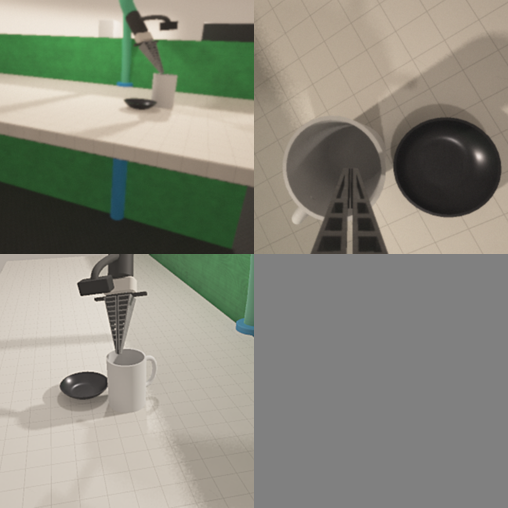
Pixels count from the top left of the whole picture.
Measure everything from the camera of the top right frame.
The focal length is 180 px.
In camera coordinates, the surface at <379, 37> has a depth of 23.4 centimeters.
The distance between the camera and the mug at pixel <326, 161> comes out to 21.6 centimeters.
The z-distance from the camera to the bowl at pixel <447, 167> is 22.2 centimeters.
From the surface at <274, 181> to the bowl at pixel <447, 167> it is 22.2 centimeters.
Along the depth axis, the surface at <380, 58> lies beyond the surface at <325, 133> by 5.0 centimeters.
